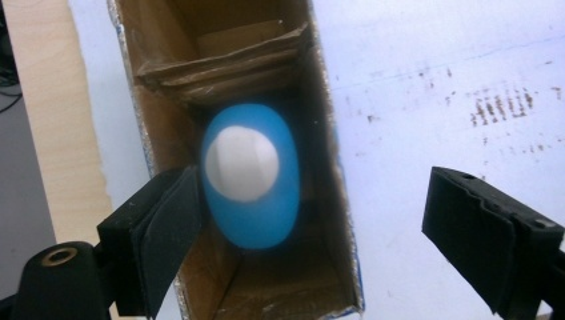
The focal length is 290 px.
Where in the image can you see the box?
[333, 200]

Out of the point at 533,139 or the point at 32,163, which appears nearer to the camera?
the point at 533,139

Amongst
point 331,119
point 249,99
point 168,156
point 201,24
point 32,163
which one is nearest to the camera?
point 331,119

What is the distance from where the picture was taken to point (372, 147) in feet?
1.055

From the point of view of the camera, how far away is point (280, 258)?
0.275 metres

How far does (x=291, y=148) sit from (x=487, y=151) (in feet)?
0.914

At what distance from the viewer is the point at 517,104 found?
1.057 ft

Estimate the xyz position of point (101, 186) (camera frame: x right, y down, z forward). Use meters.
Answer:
(-0.213, 0.030, 0.339)

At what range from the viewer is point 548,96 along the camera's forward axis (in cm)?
32.2

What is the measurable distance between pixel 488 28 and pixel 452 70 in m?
0.062

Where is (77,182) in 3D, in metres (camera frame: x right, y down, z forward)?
(-0.244, 0.026, 0.341)

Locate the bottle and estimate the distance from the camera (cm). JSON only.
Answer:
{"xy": [249, 175], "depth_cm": 12.4}

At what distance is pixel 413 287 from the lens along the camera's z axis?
32.2 cm

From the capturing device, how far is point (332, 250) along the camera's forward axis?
8.92 inches

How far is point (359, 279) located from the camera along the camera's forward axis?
6.02 inches

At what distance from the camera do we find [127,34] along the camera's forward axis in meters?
0.160

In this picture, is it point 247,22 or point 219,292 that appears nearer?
point 219,292

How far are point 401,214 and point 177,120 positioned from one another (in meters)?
0.254

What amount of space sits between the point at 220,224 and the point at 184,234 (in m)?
0.067
